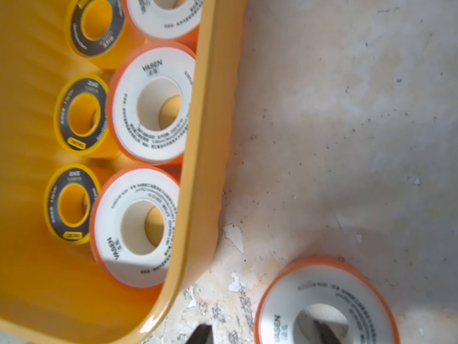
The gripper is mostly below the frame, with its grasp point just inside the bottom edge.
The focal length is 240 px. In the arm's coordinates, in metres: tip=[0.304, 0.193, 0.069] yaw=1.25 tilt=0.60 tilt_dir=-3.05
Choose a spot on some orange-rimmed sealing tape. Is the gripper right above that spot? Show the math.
Orange-rimmed sealing tape: at (151, 86)
Going straight down, the gripper lands at: (270, 307)
Offset right in the picture ≈ -0.075 m
Offset up in the picture ≈ 0.122 m
Picture right, in the arm's axes = (cos(yaw), sin(yaw)) = (cos(1.25), sin(1.25)) = (0.315, 0.949)
Picture up, in the arm's axes = (-sin(yaw), cos(yaw)) = (-0.949, 0.315)
Move = offset right × picture right + offset up × picture up = -0.075 × (0.315, 0.949) + 0.122 × (-0.949, 0.315) = (-0.139, -0.033) m
Goal = tip + move = (0.304, 0.193) + (-0.139, -0.033) = (0.165, 0.160) m
Length of the move = √((-0.139)² + (-0.033)²) = 0.143 m
Lined up (within 0.02 m)? 0.143 ≥ 0.02, so no
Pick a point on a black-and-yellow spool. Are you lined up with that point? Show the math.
Black-and-yellow spool: at (74, 185)
Going straight down, the gripper lands at: (270, 307)
Offset right in the picture ≈ -0.139 m
Offset up in the picture ≈ 0.066 m
Picture right, in the arm's axes = (cos(yaw), sin(yaw)) = (cos(1.25), sin(1.25)) = (0.315, 0.949)
Picture up, in the arm's axes = (-sin(yaw), cos(yaw)) = (-0.949, 0.315)
Move = offset right × picture right + offset up × picture up = -0.139 × (0.315, 0.949) + 0.066 × (-0.949, 0.315) = (-0.106, -0.111) m
Goal = tip + move = (0.304, 0.193) + (-0.106, -0.111) = (0.198, 0.082) m
Length of the move = √((-0.106)² + (-0.111)²) = 0.153 m
Lined up (within 0.02 m)? 0.153 ≥ 0.02, so no
